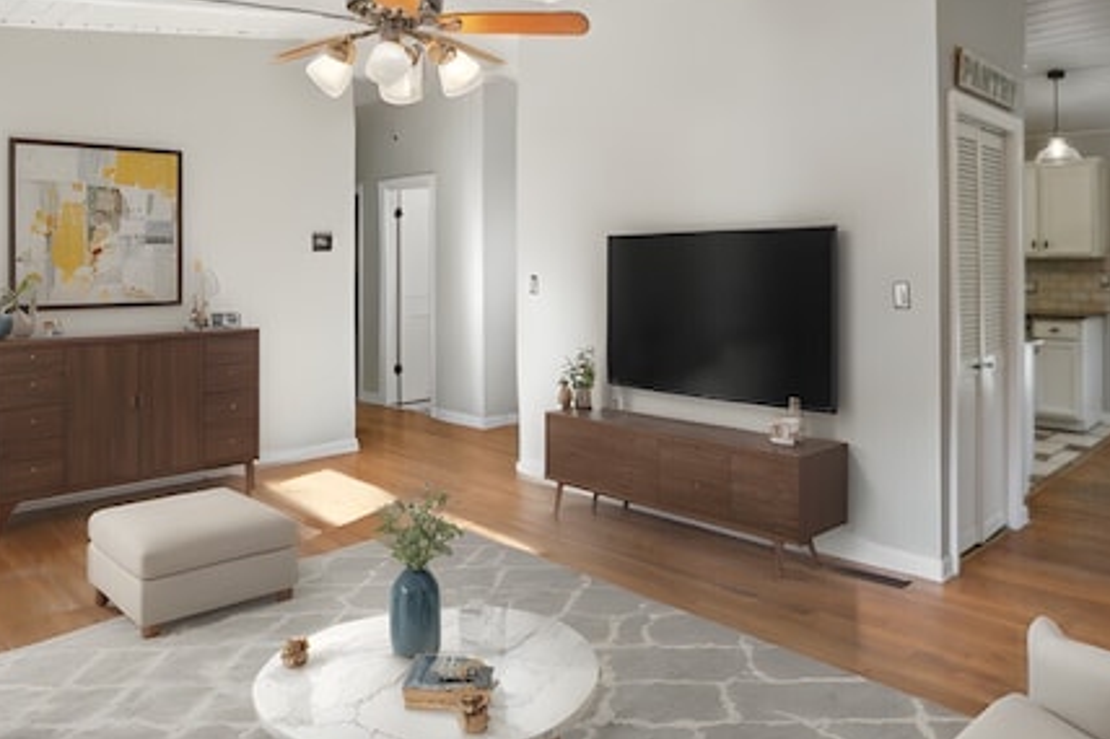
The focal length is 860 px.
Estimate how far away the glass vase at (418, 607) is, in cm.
237.9
